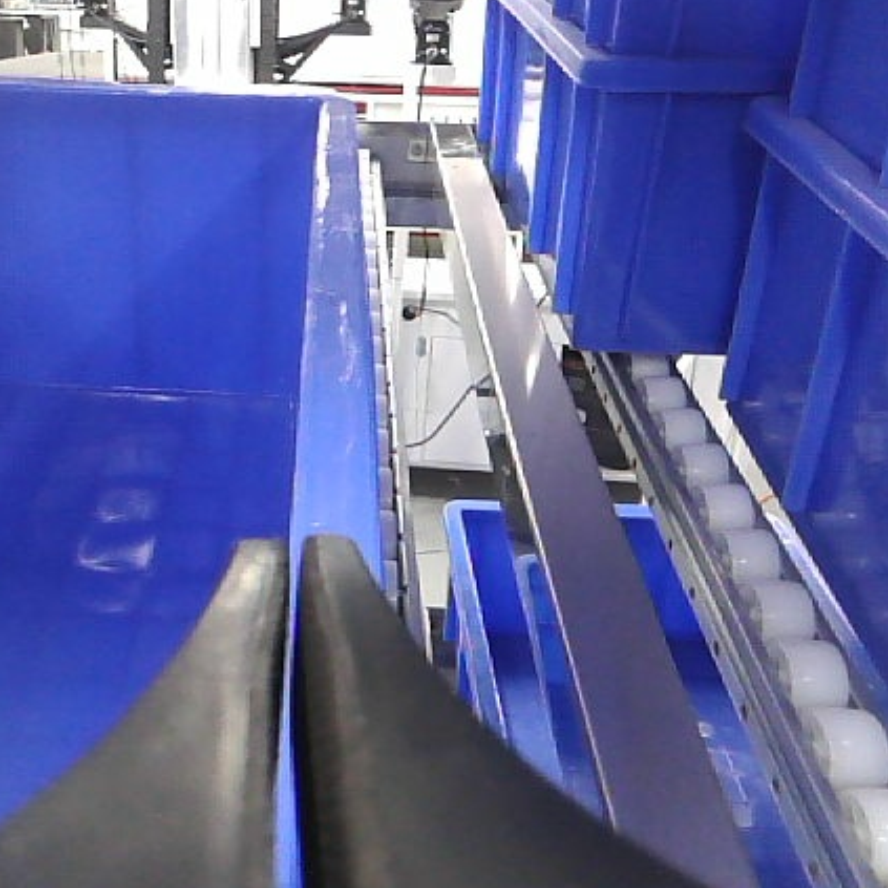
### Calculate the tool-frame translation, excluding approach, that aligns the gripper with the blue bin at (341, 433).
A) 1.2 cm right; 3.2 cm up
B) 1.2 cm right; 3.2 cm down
B) 1.2 cm right; 3.2 cm down

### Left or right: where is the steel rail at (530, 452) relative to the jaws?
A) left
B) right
B) right

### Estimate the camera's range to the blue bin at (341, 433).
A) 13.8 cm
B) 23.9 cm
B) 23.9 cm

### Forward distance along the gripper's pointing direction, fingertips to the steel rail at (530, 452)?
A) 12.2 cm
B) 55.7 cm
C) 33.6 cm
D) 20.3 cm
C) 33.6 cm

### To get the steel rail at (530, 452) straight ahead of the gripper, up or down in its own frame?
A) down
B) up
A) down

